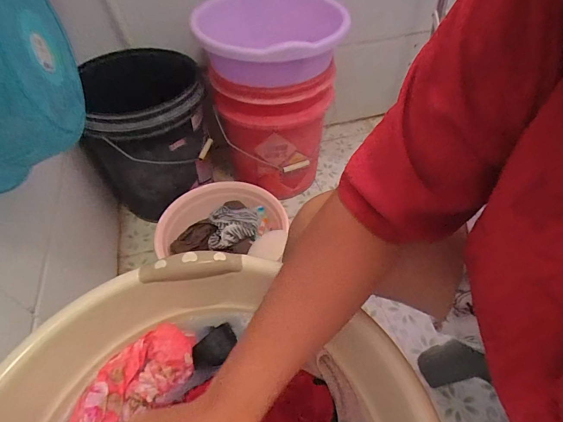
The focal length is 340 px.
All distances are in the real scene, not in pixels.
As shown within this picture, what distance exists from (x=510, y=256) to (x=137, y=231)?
95.9cm

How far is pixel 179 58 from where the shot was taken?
3.168 feet

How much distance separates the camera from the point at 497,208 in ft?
0.684

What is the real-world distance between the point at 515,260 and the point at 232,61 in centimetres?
63.0

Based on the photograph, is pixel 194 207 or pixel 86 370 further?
pixel 194 207

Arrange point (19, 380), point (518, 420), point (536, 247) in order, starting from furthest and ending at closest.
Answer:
point (19, 380)
point (518, 420)
point (536, 247)

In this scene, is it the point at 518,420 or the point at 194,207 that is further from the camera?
the point at 194,207

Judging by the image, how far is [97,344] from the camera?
1.276 feet

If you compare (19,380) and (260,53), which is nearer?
(19,380)

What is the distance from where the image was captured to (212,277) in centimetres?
40.4

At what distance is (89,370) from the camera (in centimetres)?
39.0

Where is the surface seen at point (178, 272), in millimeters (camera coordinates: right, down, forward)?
(-118, 70, 392)

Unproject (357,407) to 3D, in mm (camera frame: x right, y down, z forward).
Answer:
(83, 215, 372)

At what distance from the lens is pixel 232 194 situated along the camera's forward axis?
0.969 meters

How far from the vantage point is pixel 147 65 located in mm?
998

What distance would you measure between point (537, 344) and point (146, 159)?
0.778 m

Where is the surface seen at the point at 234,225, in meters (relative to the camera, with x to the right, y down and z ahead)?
(-0.116, 0.036, 0.835)

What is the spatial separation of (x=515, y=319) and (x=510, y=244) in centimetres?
6.8

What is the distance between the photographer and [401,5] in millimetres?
1010

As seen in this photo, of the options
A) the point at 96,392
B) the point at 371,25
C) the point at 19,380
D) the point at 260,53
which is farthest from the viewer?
the point at 371,25

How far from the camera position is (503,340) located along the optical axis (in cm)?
26.3

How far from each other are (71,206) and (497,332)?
2.878 ft

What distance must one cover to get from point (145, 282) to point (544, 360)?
373mm
